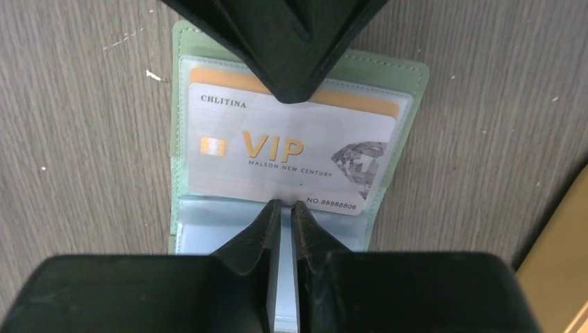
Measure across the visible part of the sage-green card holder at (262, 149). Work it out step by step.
Real span ≈ 10.3 cm
Edge pixels: (171, 166), (380, 201)
Span in pixels = √((380 - 171)² + (201 - 166)²) = 212 px
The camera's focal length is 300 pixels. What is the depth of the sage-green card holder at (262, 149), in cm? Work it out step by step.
Distance from the camera = focal length · real span / span in pixels = 300 · 10.3 / 212 = 14.6 cm
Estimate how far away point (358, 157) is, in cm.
13.9
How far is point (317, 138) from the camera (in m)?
0.135
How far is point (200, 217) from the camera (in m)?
0.148
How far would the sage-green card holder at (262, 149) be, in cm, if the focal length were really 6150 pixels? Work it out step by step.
Distance from the camera = focal length · real span / span in pixels = 6150 · 10.3 / 212 = 298.8 cm
